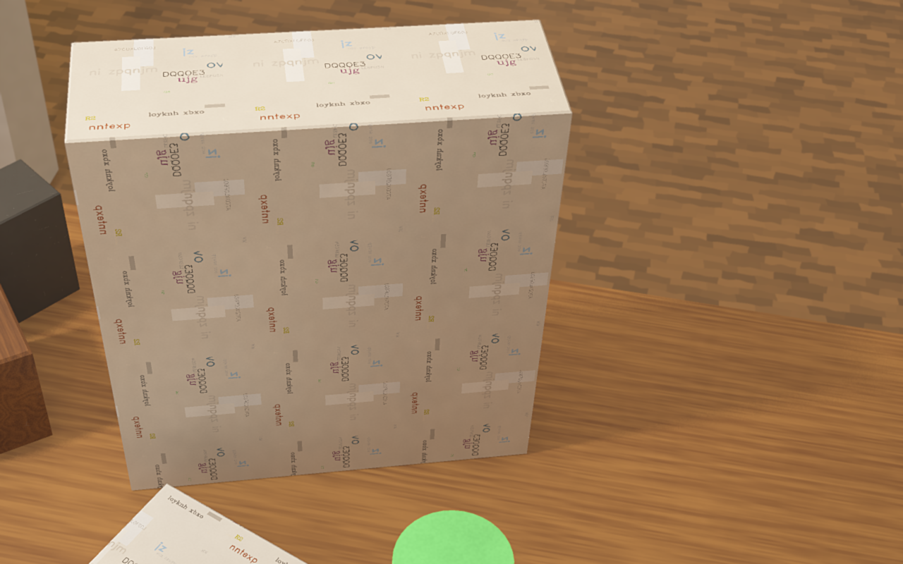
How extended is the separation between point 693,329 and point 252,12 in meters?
1.903

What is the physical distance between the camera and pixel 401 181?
527 millimetres

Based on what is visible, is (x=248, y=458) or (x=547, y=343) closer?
(x=248, y=458)

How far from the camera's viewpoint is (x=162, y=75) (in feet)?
1.707

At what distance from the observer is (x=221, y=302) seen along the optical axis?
55.8cm

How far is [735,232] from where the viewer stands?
2130mm

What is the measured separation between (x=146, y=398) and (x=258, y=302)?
0.073 m

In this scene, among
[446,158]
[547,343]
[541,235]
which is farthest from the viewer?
[547,343]

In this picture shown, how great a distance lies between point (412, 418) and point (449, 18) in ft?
6.409

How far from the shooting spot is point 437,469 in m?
0.651

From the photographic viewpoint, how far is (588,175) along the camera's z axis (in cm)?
221.1

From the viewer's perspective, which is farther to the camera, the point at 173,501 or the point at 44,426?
the point at 44,426

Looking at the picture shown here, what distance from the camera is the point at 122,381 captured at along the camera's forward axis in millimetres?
581

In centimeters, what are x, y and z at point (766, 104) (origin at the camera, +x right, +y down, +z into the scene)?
(53.7, -30.2, 236.5)

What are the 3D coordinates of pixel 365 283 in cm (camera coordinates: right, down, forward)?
(-3.5, 0.0, 56.3)

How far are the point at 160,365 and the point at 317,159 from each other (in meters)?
0.126

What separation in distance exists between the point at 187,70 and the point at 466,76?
0.346 ft

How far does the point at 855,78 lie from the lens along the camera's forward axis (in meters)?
2.431

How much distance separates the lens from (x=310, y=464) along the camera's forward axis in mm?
640

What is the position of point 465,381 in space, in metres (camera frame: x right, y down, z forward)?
(0.006, 0.044, 0.615)

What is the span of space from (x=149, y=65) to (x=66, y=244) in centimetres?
20.1

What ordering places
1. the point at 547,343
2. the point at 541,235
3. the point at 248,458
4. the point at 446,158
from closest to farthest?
the point at 446,158, the point at 541,235, the point at 248,458, the point at 547,343

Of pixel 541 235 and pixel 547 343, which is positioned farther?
pixel 547 343
